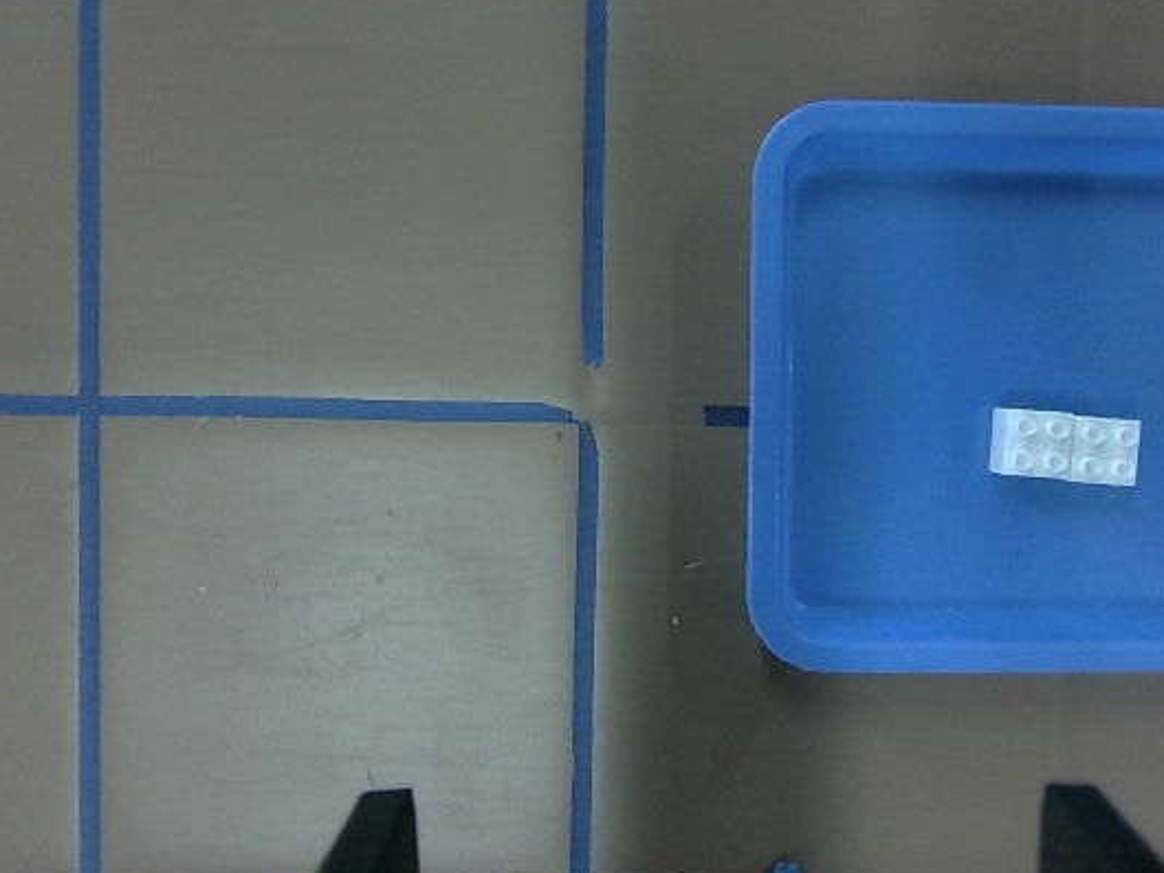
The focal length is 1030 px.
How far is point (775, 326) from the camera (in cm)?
46.4
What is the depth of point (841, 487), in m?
0.507
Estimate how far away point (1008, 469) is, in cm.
50.4
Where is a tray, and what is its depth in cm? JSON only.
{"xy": [782, 341], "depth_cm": 46.6}
